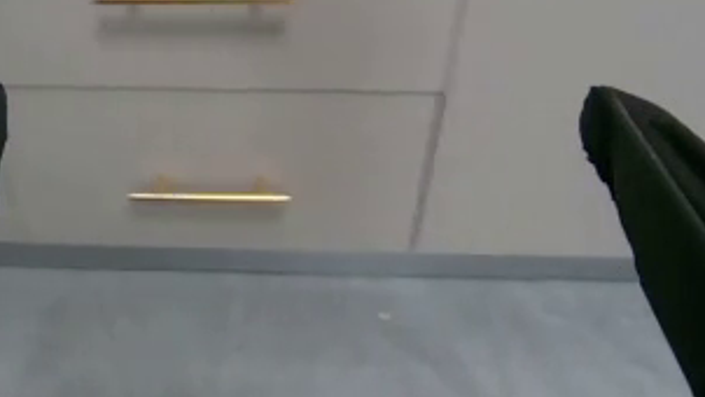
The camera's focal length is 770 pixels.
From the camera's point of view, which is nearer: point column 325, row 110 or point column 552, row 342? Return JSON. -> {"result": "point column 325, row 110"}
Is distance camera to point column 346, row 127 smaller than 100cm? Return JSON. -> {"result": true}
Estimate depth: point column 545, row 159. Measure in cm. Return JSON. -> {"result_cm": 66.8}
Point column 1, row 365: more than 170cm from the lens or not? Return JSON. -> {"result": false}
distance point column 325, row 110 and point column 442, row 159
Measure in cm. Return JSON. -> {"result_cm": 11.4}
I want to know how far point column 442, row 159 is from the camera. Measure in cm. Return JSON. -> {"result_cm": 66.0}
